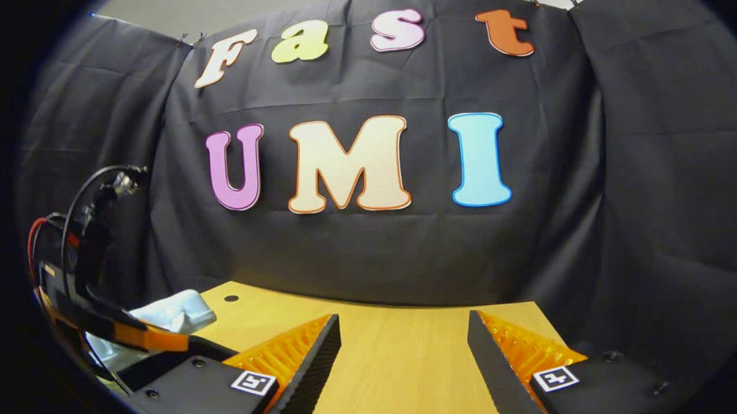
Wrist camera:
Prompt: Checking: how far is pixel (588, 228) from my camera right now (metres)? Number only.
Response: 0.644

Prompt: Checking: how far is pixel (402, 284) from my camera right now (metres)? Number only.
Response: 0.760

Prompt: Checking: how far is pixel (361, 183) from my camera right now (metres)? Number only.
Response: 0.771

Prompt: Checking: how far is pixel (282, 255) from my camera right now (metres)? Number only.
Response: 0.821

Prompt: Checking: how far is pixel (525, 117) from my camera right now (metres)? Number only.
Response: 0.666

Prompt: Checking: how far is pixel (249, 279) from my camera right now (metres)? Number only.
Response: 0.863

